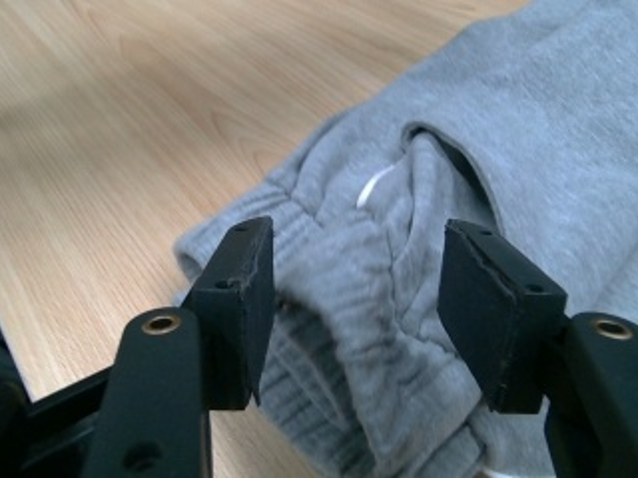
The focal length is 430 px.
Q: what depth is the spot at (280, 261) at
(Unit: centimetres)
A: Approx. 16.5 cm
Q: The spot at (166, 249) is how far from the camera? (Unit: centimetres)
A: Approx. 19.6 cm
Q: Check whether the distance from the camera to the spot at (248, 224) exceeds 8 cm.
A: Yes
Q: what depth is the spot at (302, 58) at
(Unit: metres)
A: Approx. 0.295 m
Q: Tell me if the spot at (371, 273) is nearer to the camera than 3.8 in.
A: No
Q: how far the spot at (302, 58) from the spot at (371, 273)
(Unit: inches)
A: Approx. 8.3 in
